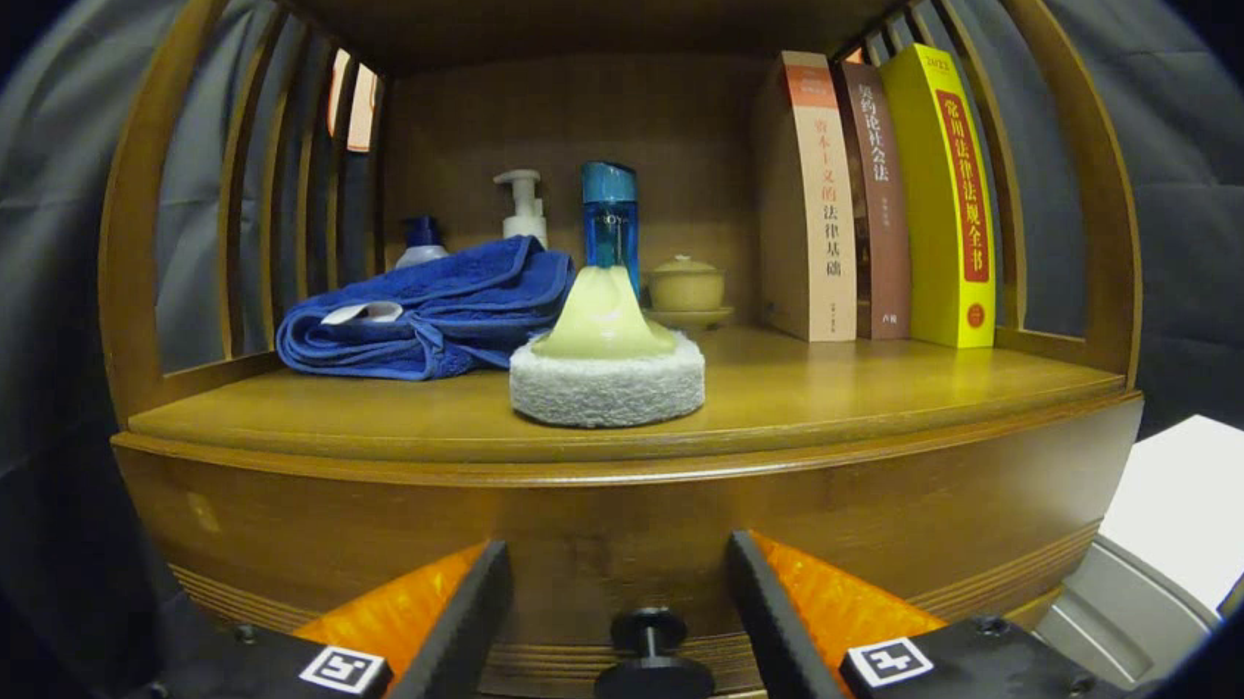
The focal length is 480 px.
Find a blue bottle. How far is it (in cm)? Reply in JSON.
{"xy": [608, 181], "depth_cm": 42.4}
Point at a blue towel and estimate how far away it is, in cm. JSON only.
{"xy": [485, 295], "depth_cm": 27.6}
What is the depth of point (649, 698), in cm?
11.7
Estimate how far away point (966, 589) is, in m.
0.158
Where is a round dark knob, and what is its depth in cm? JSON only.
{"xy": [654, 682], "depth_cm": 11.7}
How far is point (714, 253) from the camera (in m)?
0.504
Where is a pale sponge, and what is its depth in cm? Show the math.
Pixel: (629, 390)
Edges: (509, 385), (702, 378)
Span in the image = sqrt((702 - 509)**2 + (385 - 378)**2) = 193 px
Real span ~ 7.3 cm
Distance from the camera = focal length * real span / span in the image = 480 * 7.3 / 193 = 18.2 cm
